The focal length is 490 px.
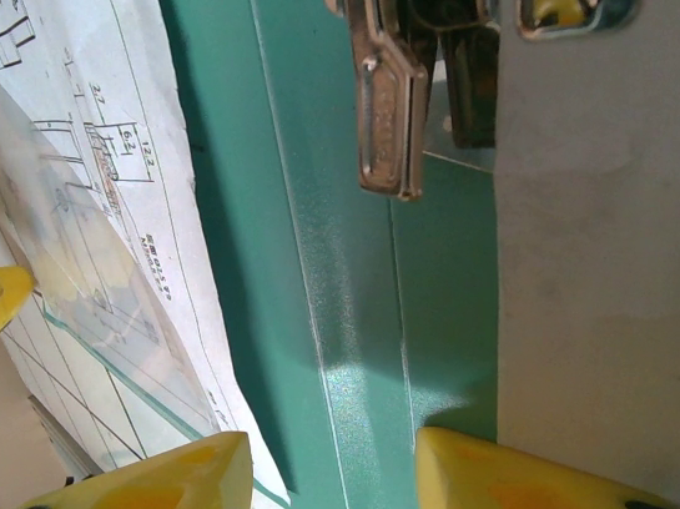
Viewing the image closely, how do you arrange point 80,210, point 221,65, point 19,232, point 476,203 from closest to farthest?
point 476,203, point 221,65, point 80,210, point 19,232

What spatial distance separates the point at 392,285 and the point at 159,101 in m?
0.061

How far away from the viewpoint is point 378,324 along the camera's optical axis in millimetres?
86

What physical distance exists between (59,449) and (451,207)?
2.345ft

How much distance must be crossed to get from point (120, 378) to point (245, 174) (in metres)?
0.168

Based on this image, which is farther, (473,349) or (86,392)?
(86,392)

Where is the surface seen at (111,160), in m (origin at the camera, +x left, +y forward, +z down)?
(0.059, 0.125, -0.024)

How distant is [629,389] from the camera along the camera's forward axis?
0.194 ft

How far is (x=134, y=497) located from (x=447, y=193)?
6.1 centimetres

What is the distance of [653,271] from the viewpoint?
0.170ft

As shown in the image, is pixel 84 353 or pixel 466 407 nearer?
pixel 466 407

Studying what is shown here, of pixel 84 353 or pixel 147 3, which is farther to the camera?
pixel 84 353

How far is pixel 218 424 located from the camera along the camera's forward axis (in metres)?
0.150

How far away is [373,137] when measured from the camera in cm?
6.2

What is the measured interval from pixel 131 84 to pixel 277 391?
0.078 metres

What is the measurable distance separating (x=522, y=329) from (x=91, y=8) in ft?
0.345

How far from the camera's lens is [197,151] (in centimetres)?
10.3

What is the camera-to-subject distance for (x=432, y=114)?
0.063 meters

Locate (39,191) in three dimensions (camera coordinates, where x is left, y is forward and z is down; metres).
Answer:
(0.120, 0.192, -0.025)

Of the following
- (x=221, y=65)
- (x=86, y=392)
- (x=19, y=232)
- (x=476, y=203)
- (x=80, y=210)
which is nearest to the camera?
(x=476, y=203)

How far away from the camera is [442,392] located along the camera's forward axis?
8.2cm

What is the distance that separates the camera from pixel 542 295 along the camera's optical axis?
6.2 centimetres

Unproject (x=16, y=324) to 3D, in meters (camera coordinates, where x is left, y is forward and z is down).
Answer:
(0.287, 0.422, 0.062)
